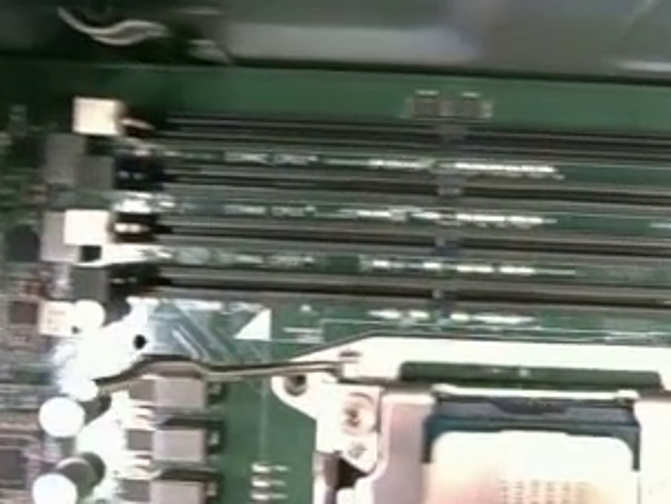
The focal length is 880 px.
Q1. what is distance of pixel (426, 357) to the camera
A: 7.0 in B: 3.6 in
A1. A

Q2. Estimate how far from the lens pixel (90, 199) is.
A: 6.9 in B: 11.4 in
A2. A

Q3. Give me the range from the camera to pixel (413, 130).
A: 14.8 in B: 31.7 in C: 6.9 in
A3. C

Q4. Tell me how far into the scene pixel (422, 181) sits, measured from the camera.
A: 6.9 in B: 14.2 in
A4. A

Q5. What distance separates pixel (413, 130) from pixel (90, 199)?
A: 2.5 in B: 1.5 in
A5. A

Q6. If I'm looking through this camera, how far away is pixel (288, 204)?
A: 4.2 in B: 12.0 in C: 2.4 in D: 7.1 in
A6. D

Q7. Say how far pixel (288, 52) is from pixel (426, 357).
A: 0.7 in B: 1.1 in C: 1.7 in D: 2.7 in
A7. D

